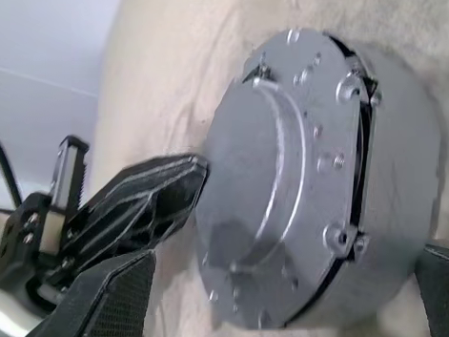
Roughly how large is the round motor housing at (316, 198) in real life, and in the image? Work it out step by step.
True size ≈ 7.4 cm
Endpoints: (300, 327), (338, 39)
Size in pixels = √((338 − 300)² + (327 − 39)²) = 290 px
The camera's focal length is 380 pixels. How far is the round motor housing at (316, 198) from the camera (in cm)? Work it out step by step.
Distance = focal length × true size / size in pixels = 380 × 7.4 / 290 = 9.7 cm
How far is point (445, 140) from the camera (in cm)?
9.9
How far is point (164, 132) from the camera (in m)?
0.311
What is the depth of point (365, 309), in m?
0.098
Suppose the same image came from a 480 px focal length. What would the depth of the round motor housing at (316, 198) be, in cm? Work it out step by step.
Distance = focal length × true size / size in pixels = 480 × 7.4 / 290 = 12.2 cm
